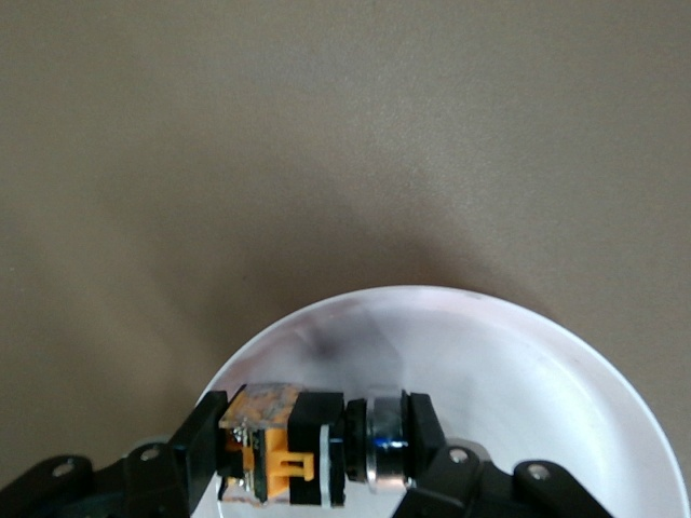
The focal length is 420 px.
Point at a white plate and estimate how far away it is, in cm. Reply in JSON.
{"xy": [516, 385], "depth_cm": 15.3}
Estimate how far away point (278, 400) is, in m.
0.142
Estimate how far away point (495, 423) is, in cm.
15.6
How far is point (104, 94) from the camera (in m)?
0.165
